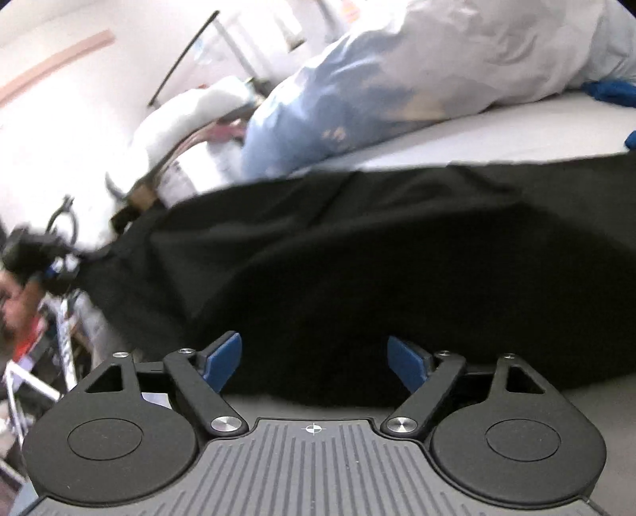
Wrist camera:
Checking: how far is the bed sheet at <497, 139> from the surface at <411, 56>?
A. 29.0 cm
B. 57.6 cm
A.
Give the 3D distance separating the surface at <70, 150> and the surface at <264, 53>.
A. 139.8 cm
B. 265.1 cm
A.
distance from camera to the surface at <411, 56>?
A. 48.8 cm
B. 30.7 cm
C. 77.6 cm
D. 19.3 cm
A.
